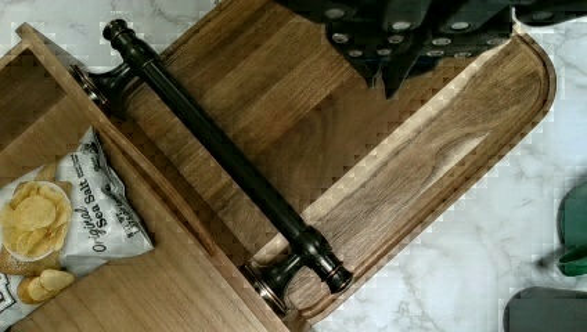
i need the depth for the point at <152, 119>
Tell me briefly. In this image, the depth of the point at <152, 119> is roughly 436 mm.
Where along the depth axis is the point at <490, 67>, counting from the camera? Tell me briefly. Along the camera's viewing axis, the point at <490, 67> is 436 mm out.
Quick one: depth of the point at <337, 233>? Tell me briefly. The camera is separated from the point at <337, 233> by 414 mm.
